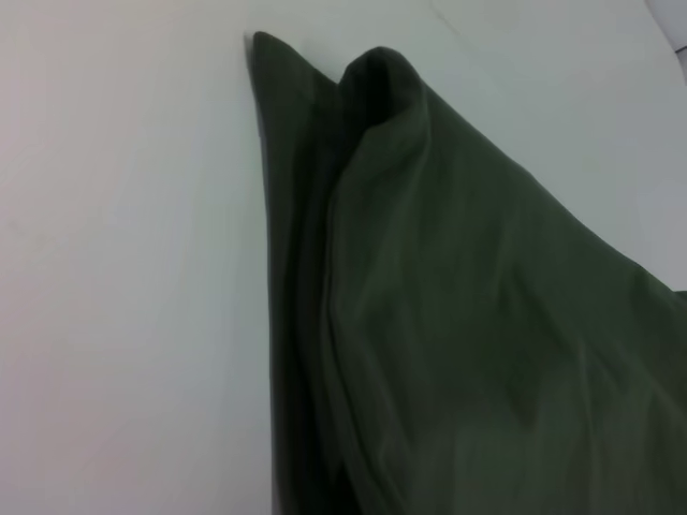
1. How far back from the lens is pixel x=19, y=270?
15.7 cm
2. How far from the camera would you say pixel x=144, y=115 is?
20.0 cm
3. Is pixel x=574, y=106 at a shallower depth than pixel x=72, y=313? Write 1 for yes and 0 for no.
0
